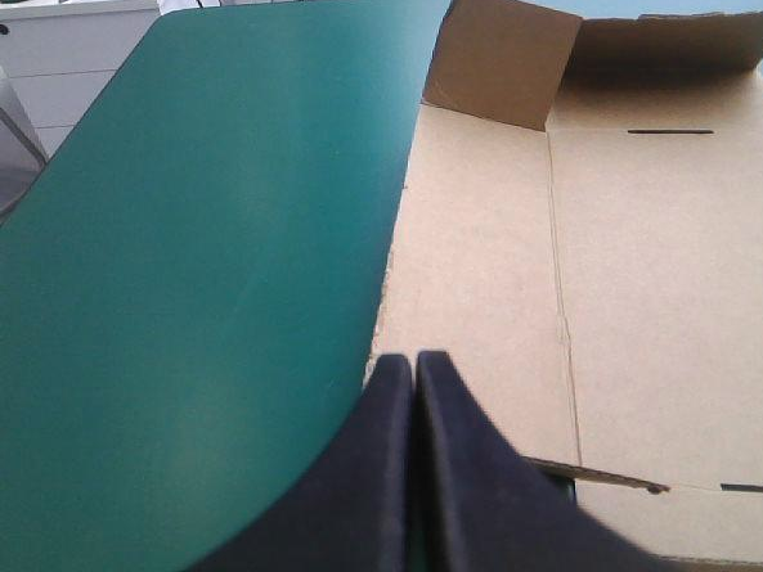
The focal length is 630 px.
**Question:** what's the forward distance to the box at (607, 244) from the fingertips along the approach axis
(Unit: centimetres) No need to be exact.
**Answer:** 26 centimetres

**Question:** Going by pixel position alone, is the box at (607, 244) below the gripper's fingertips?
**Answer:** no

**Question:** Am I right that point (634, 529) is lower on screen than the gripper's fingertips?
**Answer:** yes

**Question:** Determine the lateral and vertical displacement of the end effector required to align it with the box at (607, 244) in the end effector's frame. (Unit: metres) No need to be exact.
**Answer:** 0.13 metres right and 0.08 metres down

